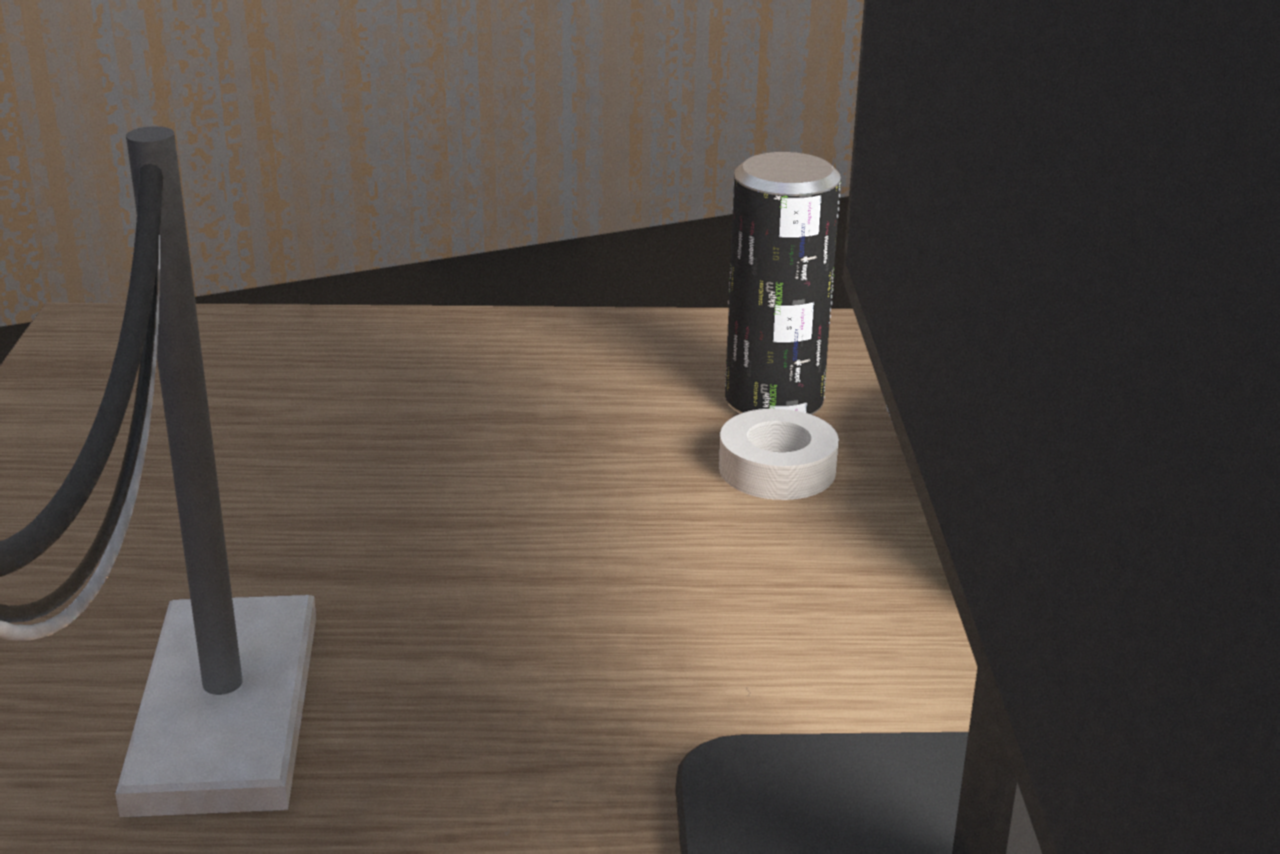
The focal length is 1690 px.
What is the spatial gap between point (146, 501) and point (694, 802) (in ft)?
1.113

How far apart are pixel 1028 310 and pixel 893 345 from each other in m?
0.185

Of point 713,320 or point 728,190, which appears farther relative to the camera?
point 728,190

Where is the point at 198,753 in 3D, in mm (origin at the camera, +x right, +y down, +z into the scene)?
(-164, 121, 626)

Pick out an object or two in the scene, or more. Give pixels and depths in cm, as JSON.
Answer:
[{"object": "can", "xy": [781, 282], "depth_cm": 84.3}]

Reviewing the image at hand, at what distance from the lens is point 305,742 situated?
0.655 metres

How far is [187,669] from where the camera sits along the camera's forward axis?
2.198 feet

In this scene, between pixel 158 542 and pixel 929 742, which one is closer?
pixel 929 742

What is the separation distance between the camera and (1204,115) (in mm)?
312

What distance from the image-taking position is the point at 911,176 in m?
0.585

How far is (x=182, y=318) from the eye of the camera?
580 millimetres

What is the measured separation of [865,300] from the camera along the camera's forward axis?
679mm

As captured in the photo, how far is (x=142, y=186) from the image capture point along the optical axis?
550 millimetres

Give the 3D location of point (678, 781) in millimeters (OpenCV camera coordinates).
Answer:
(14, 131, 625)

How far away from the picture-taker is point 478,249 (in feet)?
10.692

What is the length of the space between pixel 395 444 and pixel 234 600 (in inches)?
6.67

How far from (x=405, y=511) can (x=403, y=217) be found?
242.2 centimetres

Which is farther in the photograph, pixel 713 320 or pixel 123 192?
pixel 123 192
